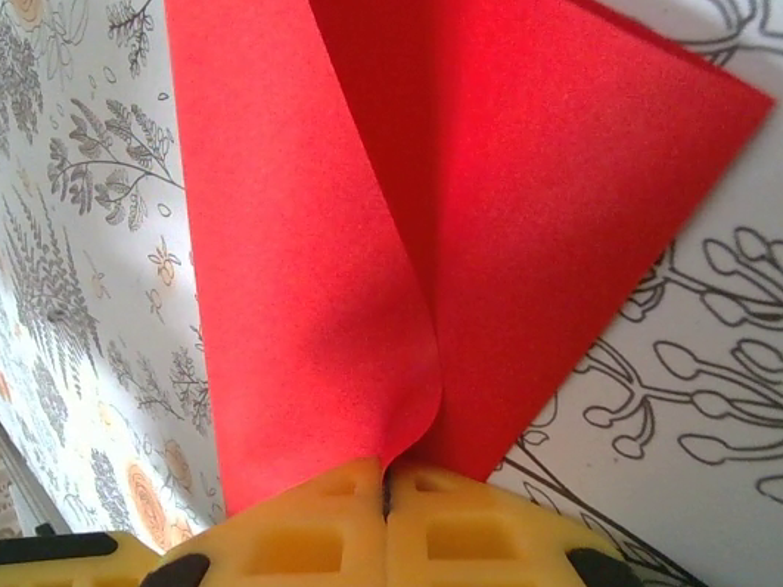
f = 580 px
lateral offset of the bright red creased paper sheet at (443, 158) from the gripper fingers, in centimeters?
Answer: 0.6 centimetres to the right
